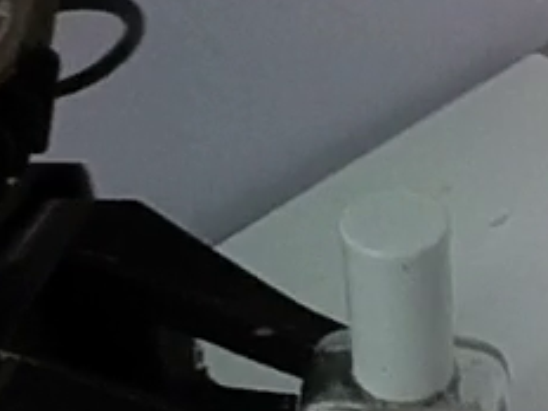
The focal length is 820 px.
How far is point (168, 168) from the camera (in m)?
0.648
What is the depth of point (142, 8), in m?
0.570
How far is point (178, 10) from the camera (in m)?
0.586
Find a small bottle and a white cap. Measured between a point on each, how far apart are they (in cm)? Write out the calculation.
Small bottle: pixel (405, 393), depth ≈ 12.3 cm
White cap: pixel (400, 286), depth ≈ 11.3 cm
Gap across the image ≈ 1.7 cm
Depth gap = 12.3 − 11.3 = 1.0 cm
Total distance = √(gap across the image² + depth gap²) = √(1.7² + 1.0²) = 2.0 cm
